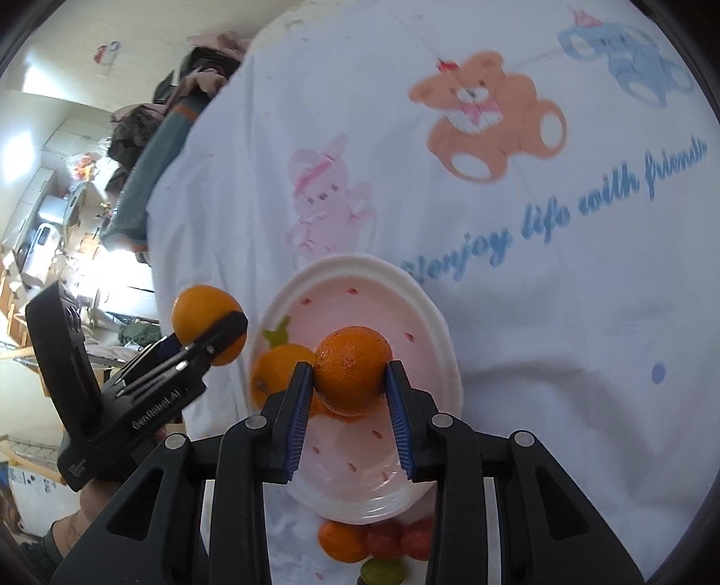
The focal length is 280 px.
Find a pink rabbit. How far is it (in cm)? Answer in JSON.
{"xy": [333, 214], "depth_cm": 23.8}
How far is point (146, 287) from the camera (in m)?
2.003
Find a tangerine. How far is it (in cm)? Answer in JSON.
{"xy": [353, 356], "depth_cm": 11.6}
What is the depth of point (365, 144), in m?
0.220
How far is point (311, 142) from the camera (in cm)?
27.5
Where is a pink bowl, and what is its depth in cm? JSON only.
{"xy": [348, 478], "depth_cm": 17.8}
